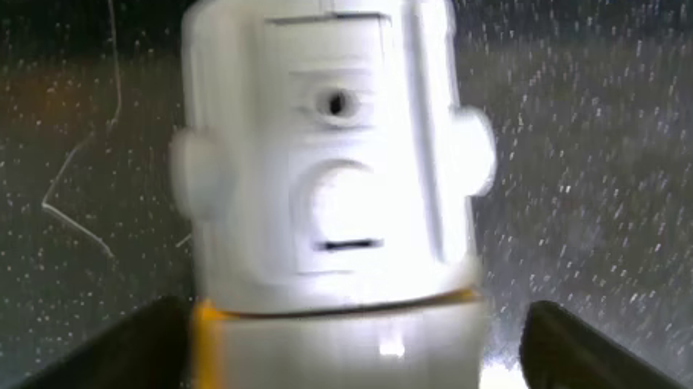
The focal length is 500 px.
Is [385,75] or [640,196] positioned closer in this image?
[385,75]

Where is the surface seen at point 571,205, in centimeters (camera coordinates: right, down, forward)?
(6.8, 0.3, 15.1)

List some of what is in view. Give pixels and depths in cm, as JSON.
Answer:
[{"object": "white housing", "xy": [330, 180], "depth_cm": 7.1}]

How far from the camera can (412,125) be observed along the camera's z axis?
75 mm

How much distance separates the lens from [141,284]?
0.134 meters

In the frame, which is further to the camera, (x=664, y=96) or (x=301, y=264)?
(x=664, y=96)

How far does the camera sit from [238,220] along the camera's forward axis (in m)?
0.072

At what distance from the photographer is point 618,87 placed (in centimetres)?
15.8

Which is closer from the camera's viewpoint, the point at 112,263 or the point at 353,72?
the point at 353,72

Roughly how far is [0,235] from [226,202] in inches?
3.78

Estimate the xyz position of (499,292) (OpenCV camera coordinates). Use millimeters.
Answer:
(44, 28, 145)

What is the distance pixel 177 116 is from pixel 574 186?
12.0 cm

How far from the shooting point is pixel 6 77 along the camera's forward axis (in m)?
0.134

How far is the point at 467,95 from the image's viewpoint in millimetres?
151

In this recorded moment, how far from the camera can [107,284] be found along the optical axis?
0.436ft

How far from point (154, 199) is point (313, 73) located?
8.3 cm

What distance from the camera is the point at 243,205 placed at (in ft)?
0.236

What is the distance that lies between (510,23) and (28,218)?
15.3 cm
